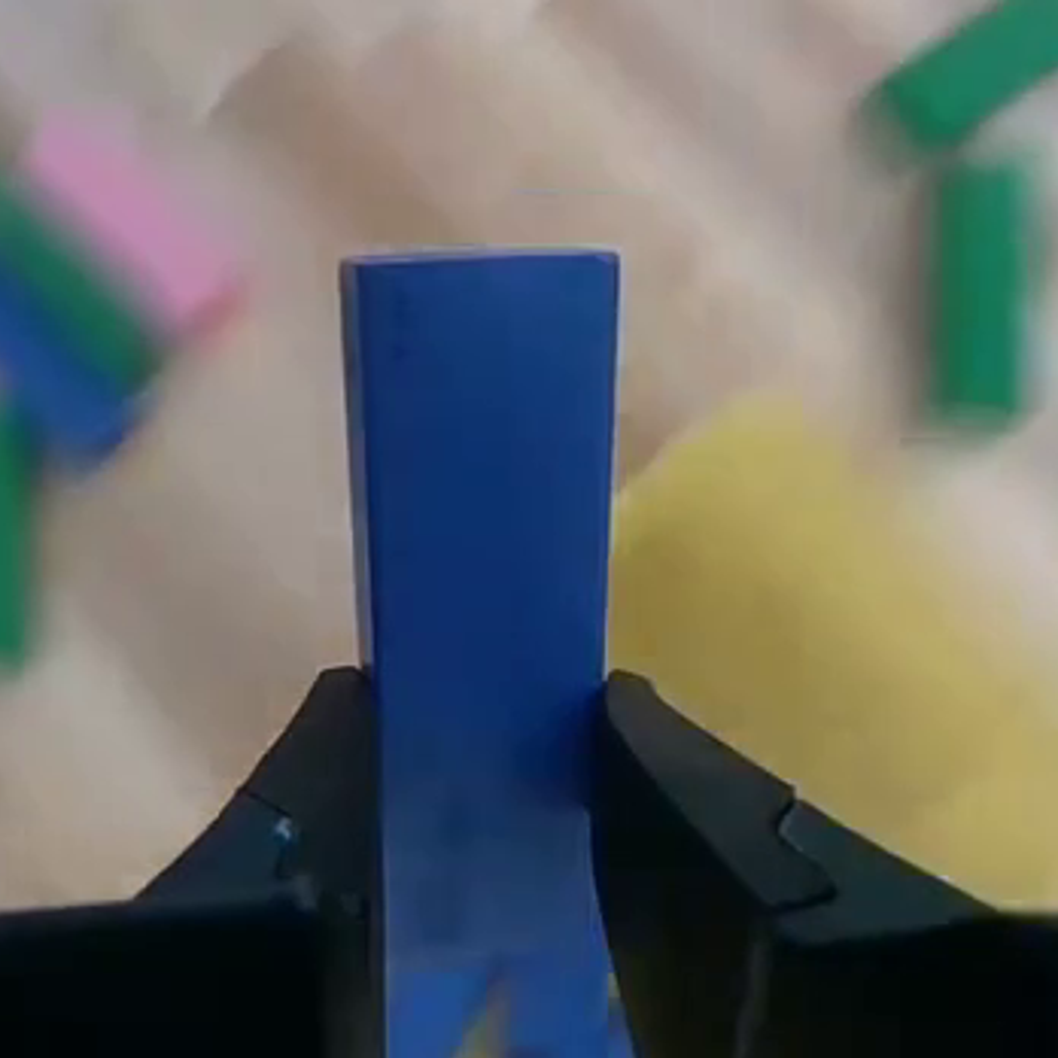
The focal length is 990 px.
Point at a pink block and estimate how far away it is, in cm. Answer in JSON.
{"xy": [86, 168], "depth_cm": 28.7}
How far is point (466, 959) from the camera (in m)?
0.099
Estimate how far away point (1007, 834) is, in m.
0.258
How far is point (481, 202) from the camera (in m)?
0.289
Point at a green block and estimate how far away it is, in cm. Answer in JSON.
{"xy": [10, 226], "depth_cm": 27.2}
